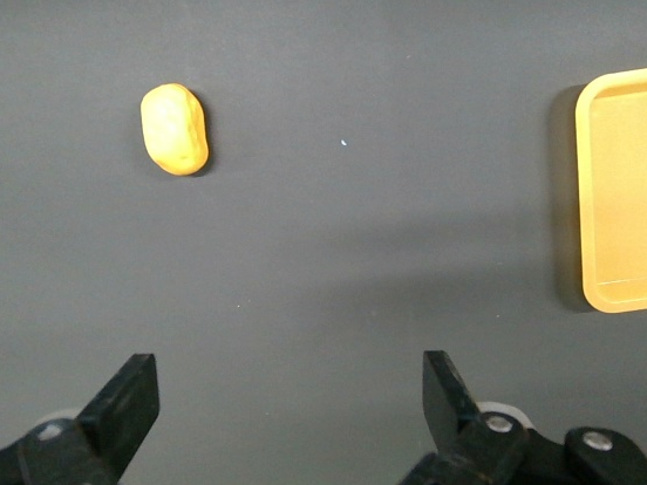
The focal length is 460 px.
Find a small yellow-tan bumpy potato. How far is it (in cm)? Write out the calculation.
Pixel: (171, 110)
Endpoints: (167, 85), (180, 175)
Apparent size = sqrt((180 - 167)^2 + (175 - 85)^2) = 91 px
Real size: about 9.2 cm
Distance = focal length * real size / apparent size = 460 * 9.2 / 91 = 46.5 cm
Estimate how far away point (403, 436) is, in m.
0.556
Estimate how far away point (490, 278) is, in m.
0.523
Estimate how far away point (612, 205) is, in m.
0.500
